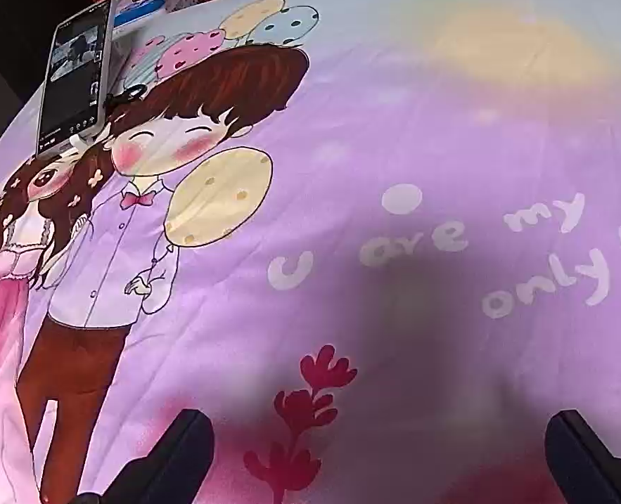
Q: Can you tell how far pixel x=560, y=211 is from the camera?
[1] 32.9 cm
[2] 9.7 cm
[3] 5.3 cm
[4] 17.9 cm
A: [4] 17.9 cm
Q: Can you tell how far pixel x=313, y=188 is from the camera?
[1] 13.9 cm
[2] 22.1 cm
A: [2] 22.1 cm
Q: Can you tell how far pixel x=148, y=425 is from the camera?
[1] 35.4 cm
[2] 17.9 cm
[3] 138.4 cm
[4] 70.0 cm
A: [2] 17.9 cm
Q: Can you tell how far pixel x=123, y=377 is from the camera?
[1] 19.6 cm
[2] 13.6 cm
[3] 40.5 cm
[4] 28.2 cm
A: [1] 19.6 cm
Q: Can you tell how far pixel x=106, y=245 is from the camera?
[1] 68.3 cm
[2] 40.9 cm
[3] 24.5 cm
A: [3] 24.5 cm
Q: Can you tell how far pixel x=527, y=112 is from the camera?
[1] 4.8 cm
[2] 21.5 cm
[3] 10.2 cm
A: [2] 21.5 cm
